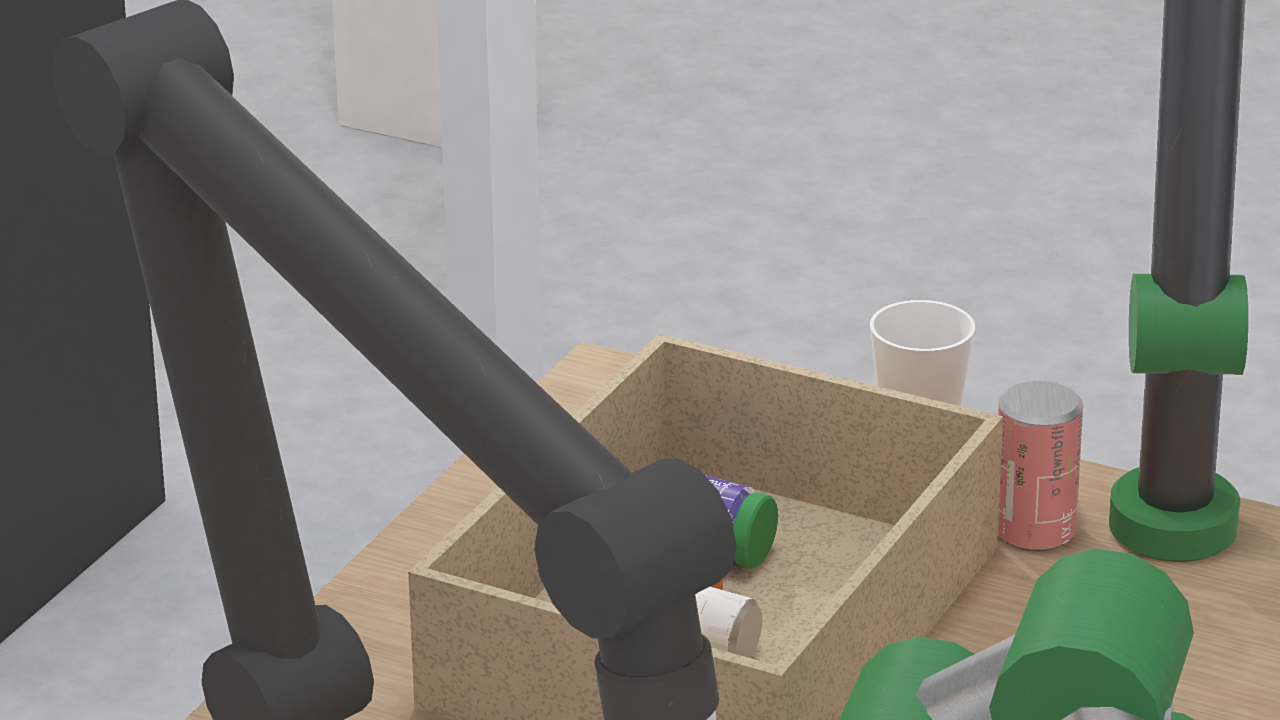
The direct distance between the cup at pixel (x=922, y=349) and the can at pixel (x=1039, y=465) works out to 0.16 metres.
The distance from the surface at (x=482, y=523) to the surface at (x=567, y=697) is 0.16 metres.
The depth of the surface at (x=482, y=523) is 2.81 metres.
